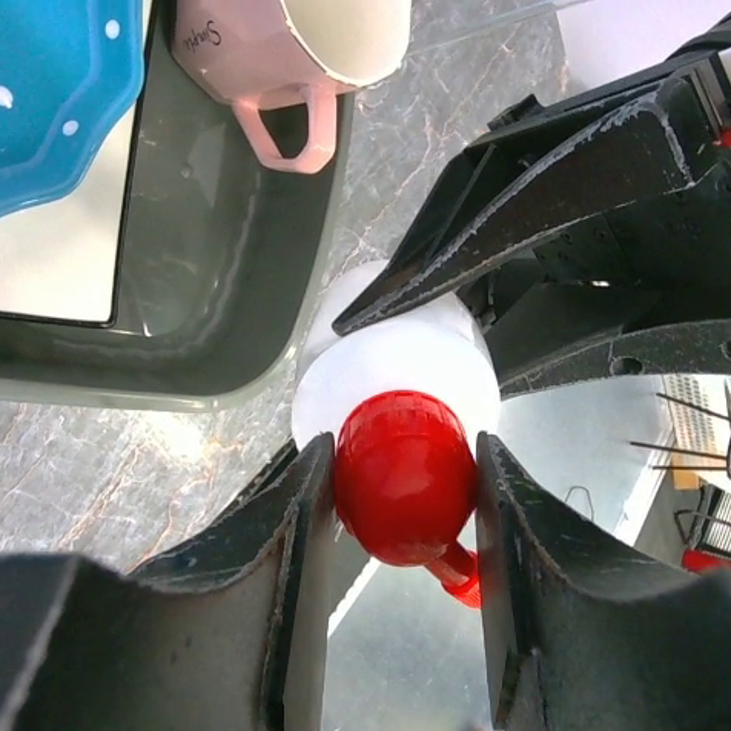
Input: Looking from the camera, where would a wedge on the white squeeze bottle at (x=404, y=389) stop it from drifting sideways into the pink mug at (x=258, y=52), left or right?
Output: Left.
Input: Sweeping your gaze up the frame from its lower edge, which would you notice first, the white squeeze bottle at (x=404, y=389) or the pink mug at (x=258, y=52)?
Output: The white squeeze bottle.
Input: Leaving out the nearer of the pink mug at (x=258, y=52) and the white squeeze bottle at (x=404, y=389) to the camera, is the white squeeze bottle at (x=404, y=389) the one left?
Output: No.
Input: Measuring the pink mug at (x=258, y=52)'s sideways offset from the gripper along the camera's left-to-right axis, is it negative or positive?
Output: Negative.
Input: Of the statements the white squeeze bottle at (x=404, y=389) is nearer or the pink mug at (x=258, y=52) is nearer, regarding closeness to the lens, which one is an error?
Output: The pink mug is nearer.
